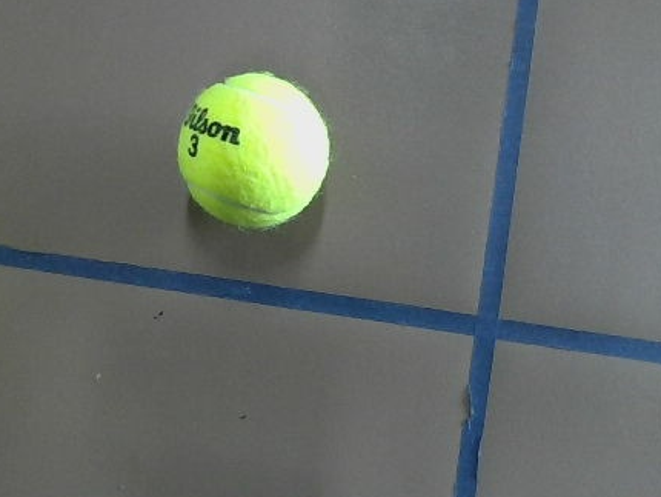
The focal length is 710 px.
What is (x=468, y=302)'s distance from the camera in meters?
0.347

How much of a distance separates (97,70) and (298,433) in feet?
0.694

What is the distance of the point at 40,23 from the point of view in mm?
371

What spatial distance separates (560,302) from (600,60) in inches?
4.81

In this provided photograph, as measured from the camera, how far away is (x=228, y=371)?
0.349 meters

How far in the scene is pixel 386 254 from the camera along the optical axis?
0.351 m

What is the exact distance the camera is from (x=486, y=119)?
354mm

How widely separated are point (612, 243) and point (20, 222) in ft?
0.969

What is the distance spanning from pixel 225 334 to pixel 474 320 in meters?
0.122

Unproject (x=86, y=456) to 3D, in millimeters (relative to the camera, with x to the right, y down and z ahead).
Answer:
(-119, 102, 349)

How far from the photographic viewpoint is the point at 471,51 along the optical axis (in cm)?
35.8

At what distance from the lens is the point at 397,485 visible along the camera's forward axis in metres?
0.340

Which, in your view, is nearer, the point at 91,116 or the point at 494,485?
the point at 494,485

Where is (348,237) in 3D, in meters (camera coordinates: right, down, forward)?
(0.009, -0.005, 0.352)

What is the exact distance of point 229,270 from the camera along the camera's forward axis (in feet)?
1.161

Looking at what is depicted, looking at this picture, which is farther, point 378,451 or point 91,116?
point 91,116

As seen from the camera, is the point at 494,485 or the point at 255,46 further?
the point at 255,46

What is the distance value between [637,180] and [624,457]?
0.132m

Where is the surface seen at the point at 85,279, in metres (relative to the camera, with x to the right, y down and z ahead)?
(-0.123, 0.015, 0.357)

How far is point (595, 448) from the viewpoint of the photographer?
13.29 inches

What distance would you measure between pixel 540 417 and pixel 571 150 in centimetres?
13.1
